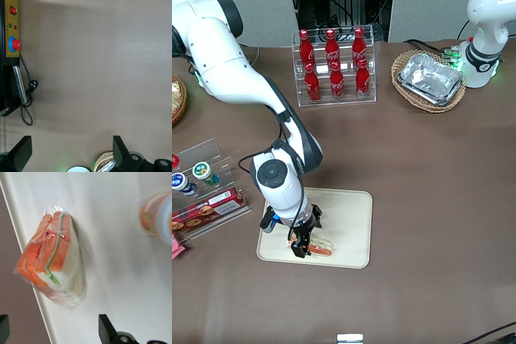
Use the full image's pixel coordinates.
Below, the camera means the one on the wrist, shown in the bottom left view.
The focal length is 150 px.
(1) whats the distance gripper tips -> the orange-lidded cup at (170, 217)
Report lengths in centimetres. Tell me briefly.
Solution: roughly 13.5 cm
